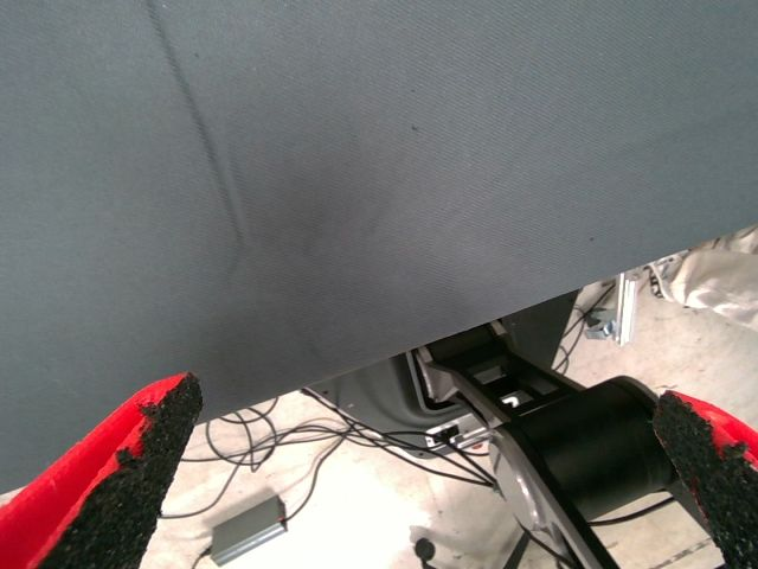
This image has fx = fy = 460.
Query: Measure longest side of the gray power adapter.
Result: 20cm
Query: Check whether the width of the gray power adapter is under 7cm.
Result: no
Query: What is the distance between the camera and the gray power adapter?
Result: 119cm
